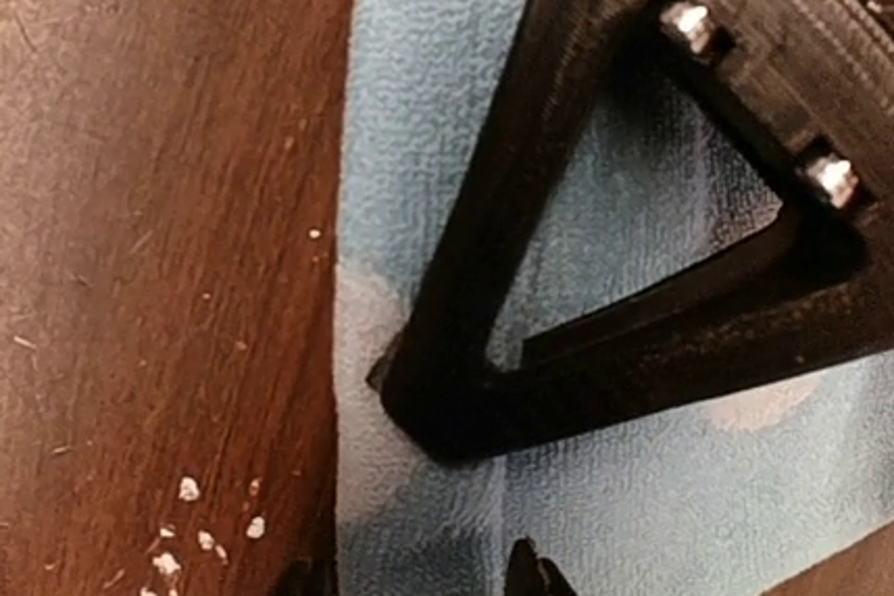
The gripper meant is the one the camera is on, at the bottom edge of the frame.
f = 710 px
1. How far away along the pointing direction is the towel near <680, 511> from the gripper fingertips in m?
0.024
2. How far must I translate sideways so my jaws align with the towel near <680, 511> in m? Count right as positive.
0.049
